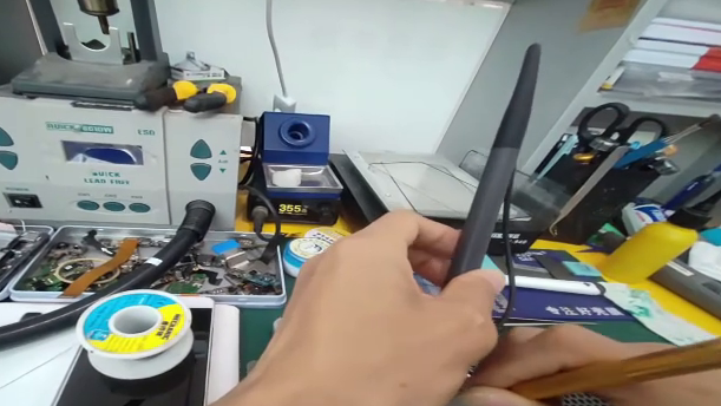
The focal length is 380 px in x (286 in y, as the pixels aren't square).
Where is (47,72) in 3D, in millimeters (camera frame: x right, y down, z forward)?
(-208, -116, 233)

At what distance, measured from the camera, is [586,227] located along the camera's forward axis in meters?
0.468

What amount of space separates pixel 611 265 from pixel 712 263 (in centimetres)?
9.5

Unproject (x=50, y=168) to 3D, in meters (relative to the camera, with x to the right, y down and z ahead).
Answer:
(-0.218, -0.035, 0.233)

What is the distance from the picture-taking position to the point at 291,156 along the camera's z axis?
0.392 meters

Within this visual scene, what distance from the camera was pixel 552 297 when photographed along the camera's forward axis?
33.5cm

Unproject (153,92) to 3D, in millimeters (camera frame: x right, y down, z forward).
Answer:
(-143, -100, 254)

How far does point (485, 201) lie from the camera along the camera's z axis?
0.186 metres

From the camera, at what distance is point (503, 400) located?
132 mm

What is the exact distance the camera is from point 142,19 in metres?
0.265

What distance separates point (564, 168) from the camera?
16.40 inches

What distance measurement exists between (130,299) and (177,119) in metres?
0.160

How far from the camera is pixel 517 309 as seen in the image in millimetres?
312

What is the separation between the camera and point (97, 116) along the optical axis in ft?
0.755

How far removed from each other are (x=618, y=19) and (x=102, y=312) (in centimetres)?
46.9
